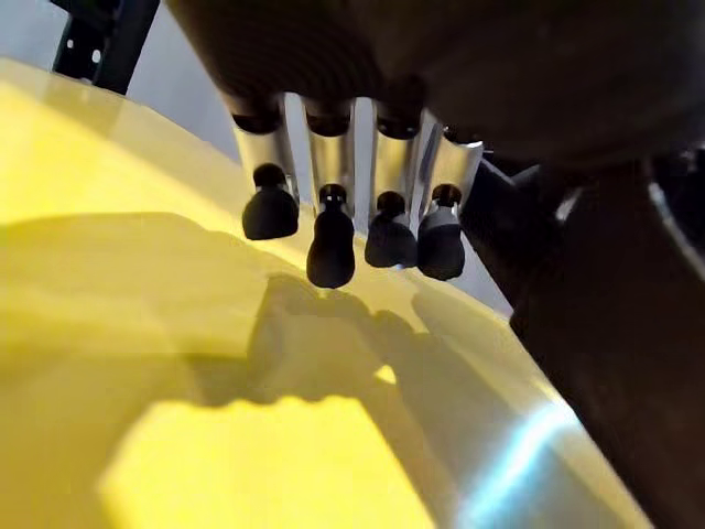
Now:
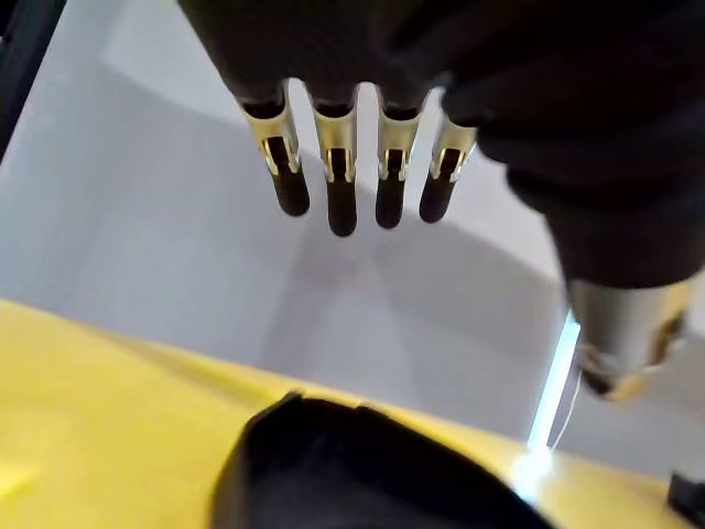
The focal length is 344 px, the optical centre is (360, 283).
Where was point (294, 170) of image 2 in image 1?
on the gripper
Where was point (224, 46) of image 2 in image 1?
on the gripper
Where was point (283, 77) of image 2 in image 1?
on the gripper
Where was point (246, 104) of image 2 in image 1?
on the gripper
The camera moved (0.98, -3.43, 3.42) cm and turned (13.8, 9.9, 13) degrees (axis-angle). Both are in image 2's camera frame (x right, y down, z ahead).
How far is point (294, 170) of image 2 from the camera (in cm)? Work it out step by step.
Same point in image 1: it moves with the camera, so can't triangulate
Estimated depth ~ 15.3 cm
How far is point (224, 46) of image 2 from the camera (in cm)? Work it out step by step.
Same point in image 1: it moves with the camera, so can't triangulate
Estimated depth ~ 6.1 cm
